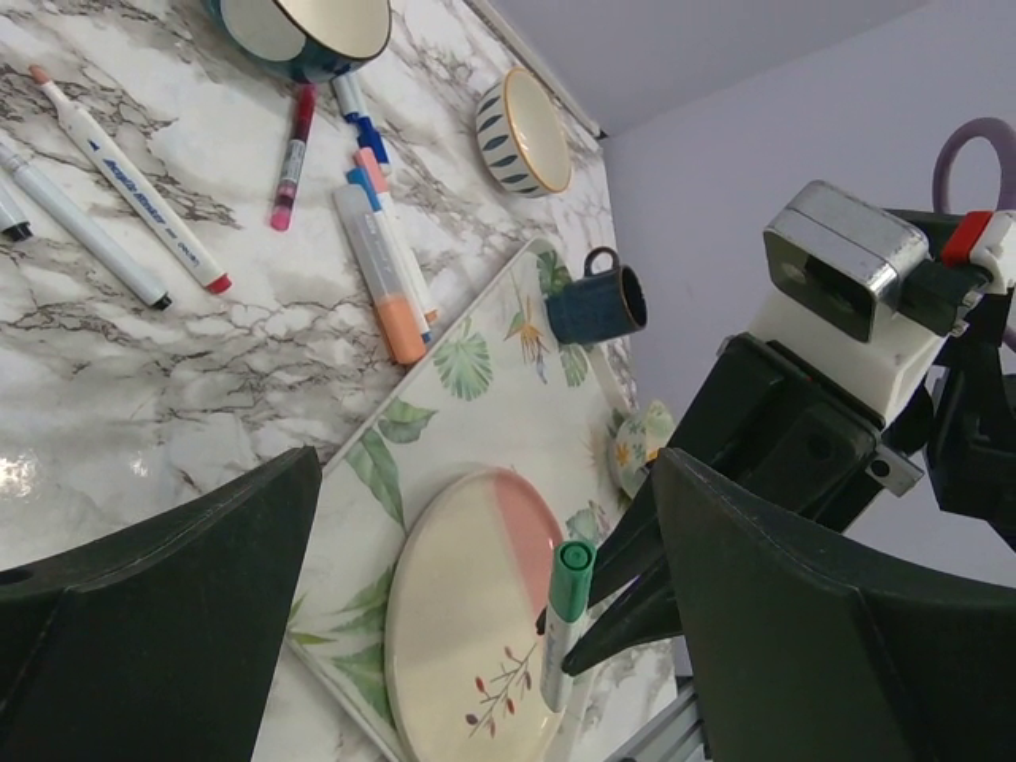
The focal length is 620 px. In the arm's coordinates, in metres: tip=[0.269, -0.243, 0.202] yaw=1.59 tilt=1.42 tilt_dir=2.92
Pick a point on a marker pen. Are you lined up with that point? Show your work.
Marker pen: pixel (573, 556)
Spot straight below the gripper: (100, 539)
Gap right in the image ≈ 0.046 m
Gap up in the image ≈ -0.015 m
Image right, in the arm's axes = (cos(yaw), sin(yaw)) = (cos(1.59), sin(1.59)) = (-0.019, 1.000)
Image up, in the arm's axes = (-sin(yaw), cos(yaw)) = (-1.000, -0.019)
Move = gap right * image right + gap up * image up = 0.046 * (-0.019, 1.000) + (-0.015) * (-1.000, -0.019) = (0.014, 0.046) m
Target = tip + move = (0.269, -0.243) + (0.014, 0.046) = (0.283, -0.197) m
Distance to move = sqrt(0.014^2 + 0.046^2) = 0.048 m
Lined up (within 0.02 m)? 0.048 >= 0.02, so no
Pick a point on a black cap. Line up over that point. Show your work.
Black cap: pixel (19, 230)
Spot straight below the gripper: (100, 539)
Gap right in the image ≈ -0.059 m
Gap up in the image ≈ 0.106 m
Image right, in the arm's axes = (cos(yaw), sin(yaw)) = (cos(1.59), sin(1.59)) = (-0.019, 1.000)
Image up, in the arm's axes = (-sin(yaw), cos(yaw)) = (-1.000, -0.019)
Move = gap right * image right + gap up * image up = -0.059 * (-0.019, 1.000) + 0.106 * (-1.000, -0.019) = (-0.105, -0.061) m
Target = tip + move = (0.269, -0.243) + (-0.105, -0.061) = (0.164, -0.304) m
Distance to move = sqrt((-0.105)^2 + (-0.061)^2) = 0.121 m
Lined up already (within 0.02 m)? 0.121 >= 0.02, so no
